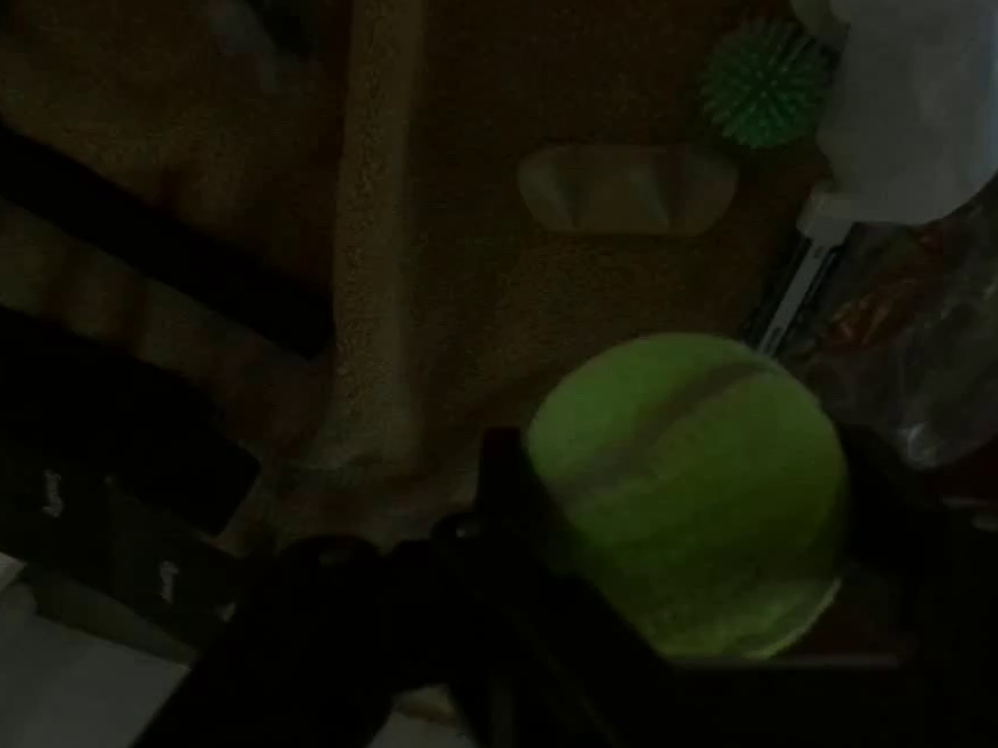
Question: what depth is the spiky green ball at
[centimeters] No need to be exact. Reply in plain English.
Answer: It's about 25cm away.

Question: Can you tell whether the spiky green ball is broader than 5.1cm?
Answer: no

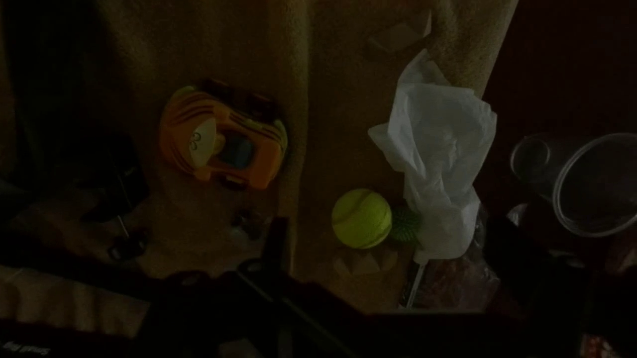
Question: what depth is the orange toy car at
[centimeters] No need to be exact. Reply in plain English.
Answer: It's about 33cm away.

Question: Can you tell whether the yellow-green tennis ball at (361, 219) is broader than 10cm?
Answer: no

